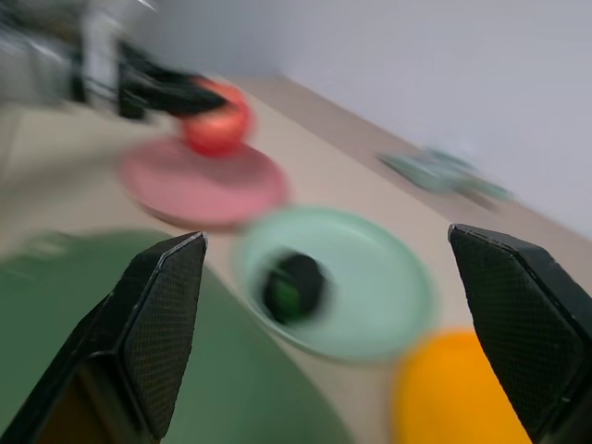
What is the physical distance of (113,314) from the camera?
61mm

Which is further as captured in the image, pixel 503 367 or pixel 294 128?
pixel 294 128

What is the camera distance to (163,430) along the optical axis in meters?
0.070

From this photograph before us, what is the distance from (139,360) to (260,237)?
0.309 m

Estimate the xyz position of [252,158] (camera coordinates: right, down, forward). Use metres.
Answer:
(-0.052, -0.083, 0.488)

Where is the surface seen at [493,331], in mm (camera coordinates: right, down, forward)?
(45, 24, 80)

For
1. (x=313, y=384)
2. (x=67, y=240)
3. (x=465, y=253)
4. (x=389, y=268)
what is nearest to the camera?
(x=465, y=253)

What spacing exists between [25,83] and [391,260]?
366mm

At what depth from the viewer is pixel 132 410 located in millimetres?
62

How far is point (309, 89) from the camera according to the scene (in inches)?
34.18

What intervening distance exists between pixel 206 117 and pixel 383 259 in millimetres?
236

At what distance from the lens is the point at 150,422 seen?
0.066 meters

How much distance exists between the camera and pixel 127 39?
0.312 m

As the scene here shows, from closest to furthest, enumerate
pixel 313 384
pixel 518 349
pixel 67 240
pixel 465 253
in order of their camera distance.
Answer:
pixel 518 349
pixel 465 253
pixel 313 384
pixel 67 240

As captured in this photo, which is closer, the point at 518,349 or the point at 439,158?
the point at 518,349

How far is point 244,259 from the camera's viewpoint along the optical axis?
34.0cm

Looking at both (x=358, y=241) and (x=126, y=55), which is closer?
(x=126, y=55)

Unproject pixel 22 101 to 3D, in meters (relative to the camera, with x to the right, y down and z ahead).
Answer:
(-0.222, -0.099, 0.298)

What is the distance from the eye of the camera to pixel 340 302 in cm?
33.0

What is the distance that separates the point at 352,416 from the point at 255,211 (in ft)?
0.766

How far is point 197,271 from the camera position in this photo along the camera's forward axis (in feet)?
0.307

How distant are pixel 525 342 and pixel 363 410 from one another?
0.697 feet
